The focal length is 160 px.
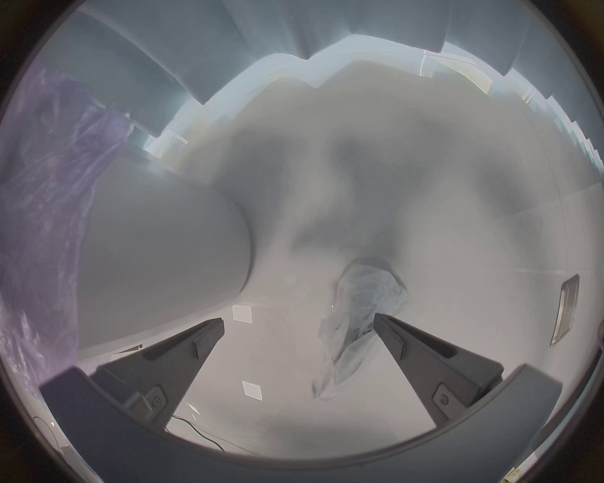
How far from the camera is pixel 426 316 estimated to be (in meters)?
0.132

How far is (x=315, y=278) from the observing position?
0.572ft

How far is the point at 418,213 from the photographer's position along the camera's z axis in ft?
0.472

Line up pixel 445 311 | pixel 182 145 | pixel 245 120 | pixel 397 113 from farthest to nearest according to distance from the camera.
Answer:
1. pixel 182 145
2. pixel 245 120
3. pixel 397 113
4. pixel 445 311

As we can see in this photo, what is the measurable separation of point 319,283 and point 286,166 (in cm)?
14.9

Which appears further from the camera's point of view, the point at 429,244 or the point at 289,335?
the point at 289,335

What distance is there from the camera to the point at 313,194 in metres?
0.183

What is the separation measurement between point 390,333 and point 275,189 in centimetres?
18.9

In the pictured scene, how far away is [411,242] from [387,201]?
0.049 meters

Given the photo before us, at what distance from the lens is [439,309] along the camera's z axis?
0.128 metres

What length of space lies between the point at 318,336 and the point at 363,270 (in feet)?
0.293

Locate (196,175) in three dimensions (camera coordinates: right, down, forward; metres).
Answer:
(-0.187, -0.118, 0.247)

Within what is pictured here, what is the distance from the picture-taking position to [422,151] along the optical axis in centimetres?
14.3

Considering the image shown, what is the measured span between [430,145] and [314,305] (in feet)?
0.751

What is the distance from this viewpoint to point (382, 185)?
15.8 cm

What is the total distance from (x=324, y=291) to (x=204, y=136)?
1.135 feet

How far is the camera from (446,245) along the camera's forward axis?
13.2cm

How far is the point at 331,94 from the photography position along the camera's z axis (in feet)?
0.597

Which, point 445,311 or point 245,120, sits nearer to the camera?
point 445,311

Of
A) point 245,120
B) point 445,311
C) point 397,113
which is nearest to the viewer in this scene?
point 445,311

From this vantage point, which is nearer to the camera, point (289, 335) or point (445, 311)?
point (445, 311)

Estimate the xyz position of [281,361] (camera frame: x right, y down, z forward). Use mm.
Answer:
(-26, 152, 177)

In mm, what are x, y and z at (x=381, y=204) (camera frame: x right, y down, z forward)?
(84, -39, 157)
